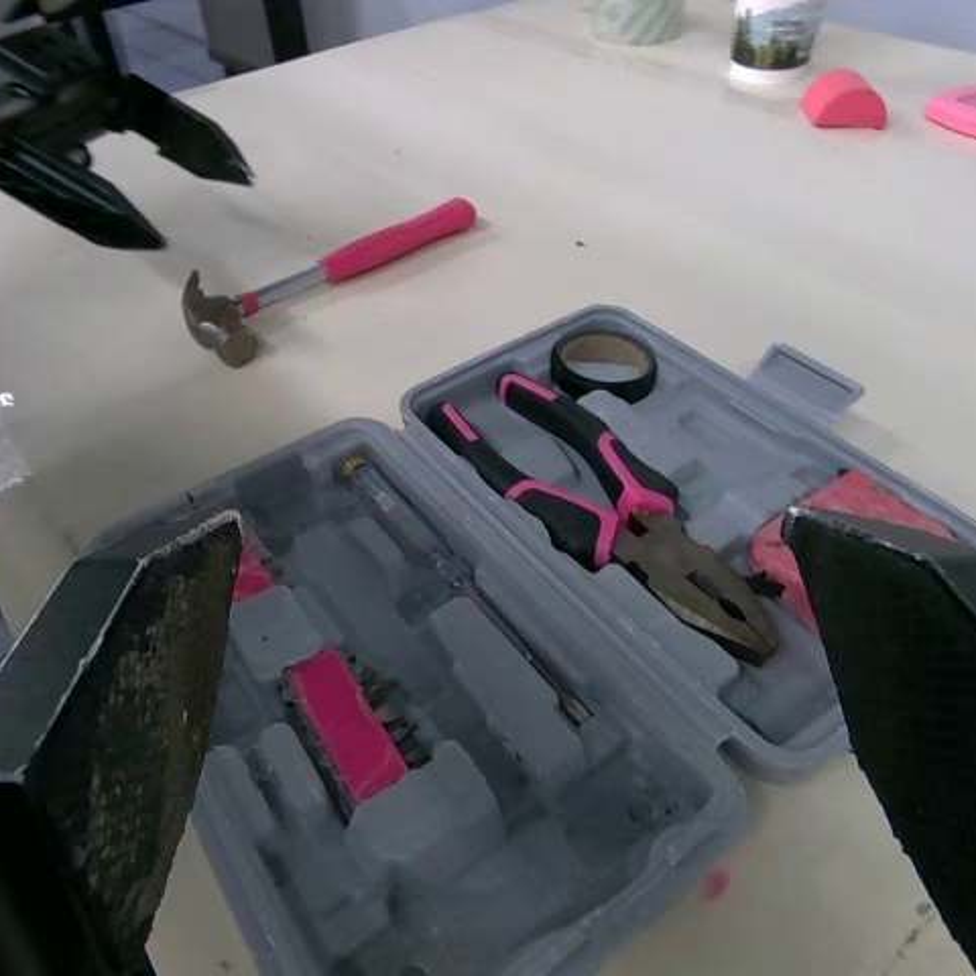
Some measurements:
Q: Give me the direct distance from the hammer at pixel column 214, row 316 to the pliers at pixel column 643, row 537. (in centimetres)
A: About 24.5 centimetres.
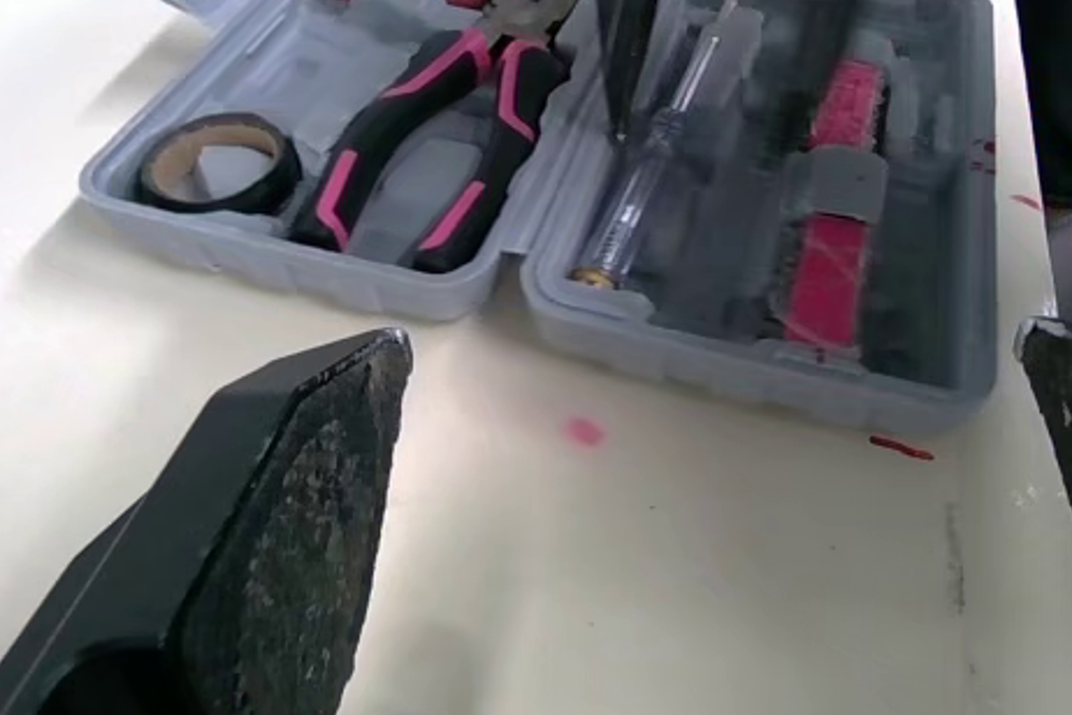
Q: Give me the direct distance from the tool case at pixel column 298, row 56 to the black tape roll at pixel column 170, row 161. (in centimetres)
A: About 6.4 centimetres.
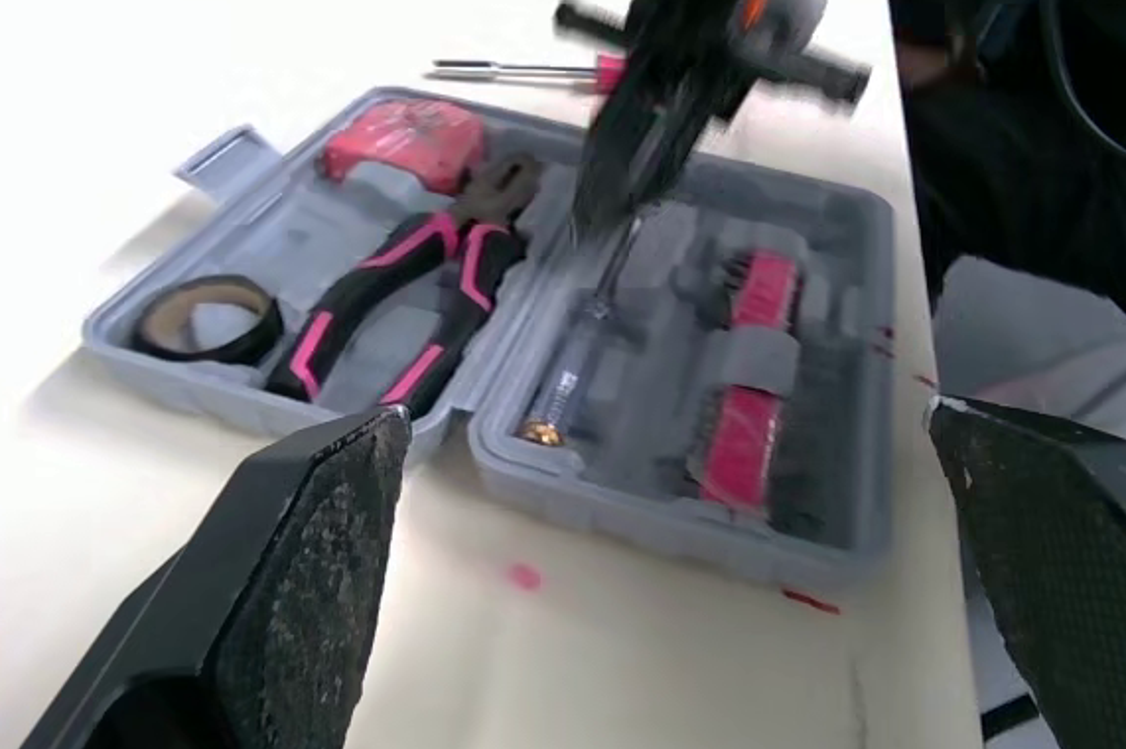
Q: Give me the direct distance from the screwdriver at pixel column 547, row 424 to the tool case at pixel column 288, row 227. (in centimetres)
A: About 14.4 centimetres.
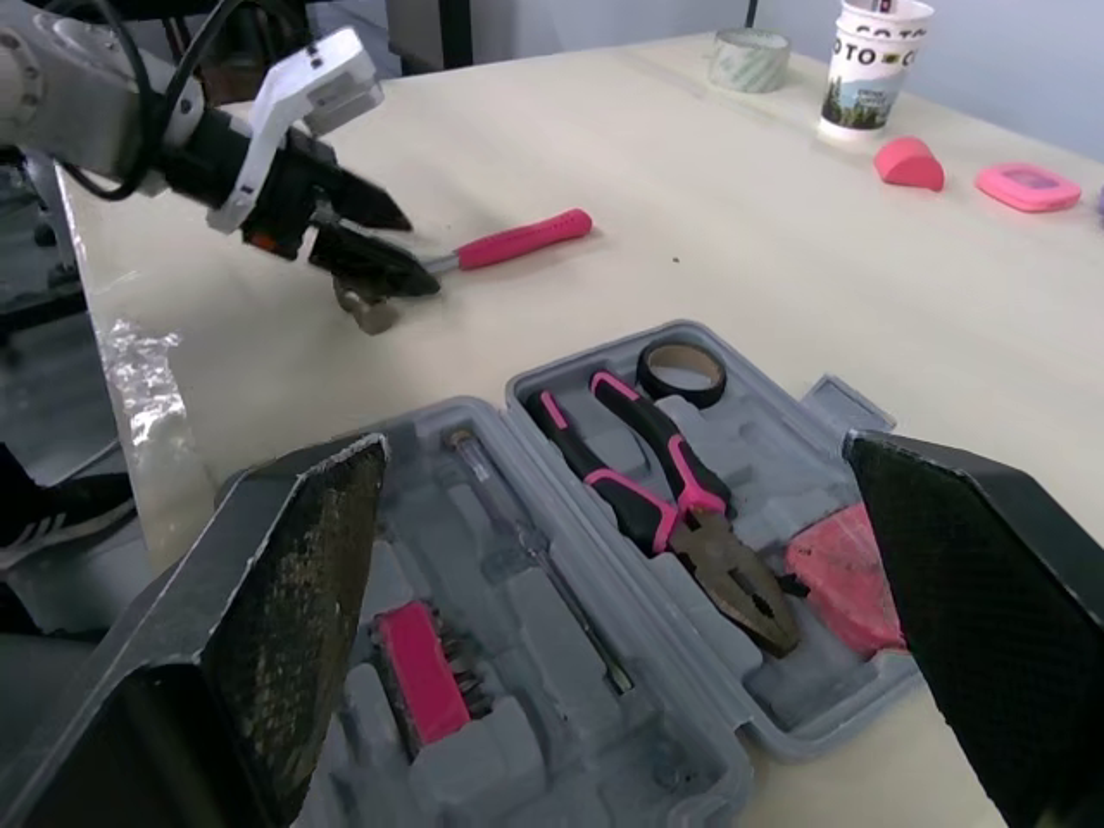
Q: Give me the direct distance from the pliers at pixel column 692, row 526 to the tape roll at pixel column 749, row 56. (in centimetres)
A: About 60.1 centimetres.
